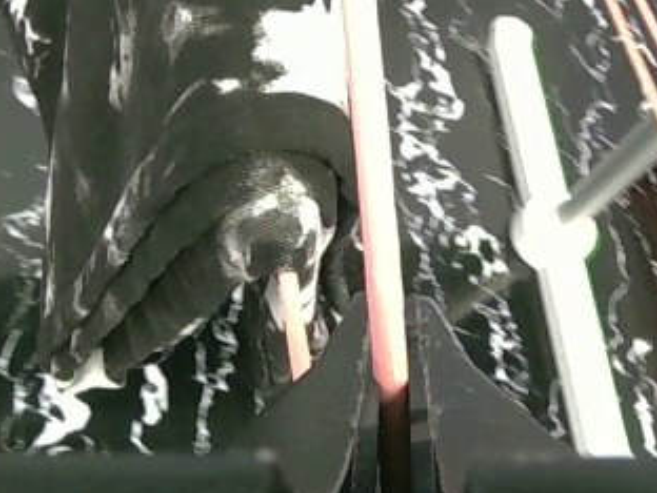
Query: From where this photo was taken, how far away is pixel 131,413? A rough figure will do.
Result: Close to 52 centimetres.
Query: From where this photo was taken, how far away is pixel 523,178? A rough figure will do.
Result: Close to 63 centimetres.
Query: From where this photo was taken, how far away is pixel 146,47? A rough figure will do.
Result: Close to 21 centimetres.
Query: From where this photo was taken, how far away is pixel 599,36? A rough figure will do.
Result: Close to 71 centimetres.
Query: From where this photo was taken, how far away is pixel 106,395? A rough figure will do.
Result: Close to 52 centimetres.
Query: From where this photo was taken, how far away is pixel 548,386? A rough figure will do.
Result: Close to 58 centimetres.
